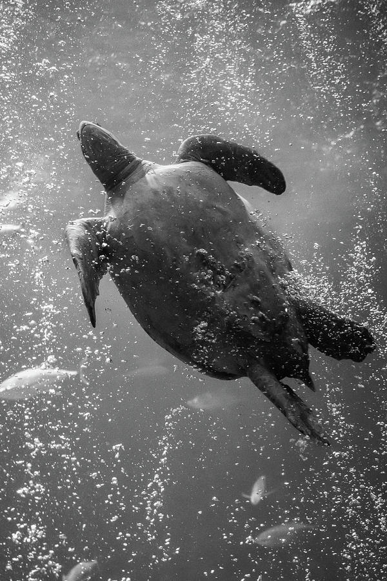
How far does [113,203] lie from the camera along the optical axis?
332cm

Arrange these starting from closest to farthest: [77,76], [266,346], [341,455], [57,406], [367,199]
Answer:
[266,346]
[77,76]
[367,199]
[341,455]
[57,406]

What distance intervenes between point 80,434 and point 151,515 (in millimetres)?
5834

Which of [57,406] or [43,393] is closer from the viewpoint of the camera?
[43,393]

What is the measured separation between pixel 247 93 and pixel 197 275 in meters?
7.62

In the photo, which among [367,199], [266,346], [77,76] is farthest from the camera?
[367,199]

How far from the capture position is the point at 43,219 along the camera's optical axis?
42.3 feet

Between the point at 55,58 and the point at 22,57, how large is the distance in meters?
0.56

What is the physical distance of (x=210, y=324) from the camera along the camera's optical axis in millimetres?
2951

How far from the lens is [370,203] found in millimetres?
13836

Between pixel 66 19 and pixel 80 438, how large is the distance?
18454 millimetres

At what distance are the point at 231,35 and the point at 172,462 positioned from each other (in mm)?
16962

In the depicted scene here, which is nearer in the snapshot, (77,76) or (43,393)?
(77,76)

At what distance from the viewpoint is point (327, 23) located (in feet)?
26.1

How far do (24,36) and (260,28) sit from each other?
4277 mm

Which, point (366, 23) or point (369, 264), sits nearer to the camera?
point (366, 23)

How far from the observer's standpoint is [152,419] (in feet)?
65.5

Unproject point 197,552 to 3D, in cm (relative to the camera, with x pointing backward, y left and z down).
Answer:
(-1412, -15, 905)

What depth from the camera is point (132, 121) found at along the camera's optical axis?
930cm

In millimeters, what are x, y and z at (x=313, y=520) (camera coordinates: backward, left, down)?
(-14133, -4168, 7967)

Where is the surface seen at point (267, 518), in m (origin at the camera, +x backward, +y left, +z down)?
(-14.65, -2.65, 8.17)

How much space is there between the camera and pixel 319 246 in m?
16.1

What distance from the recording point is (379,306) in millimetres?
16562
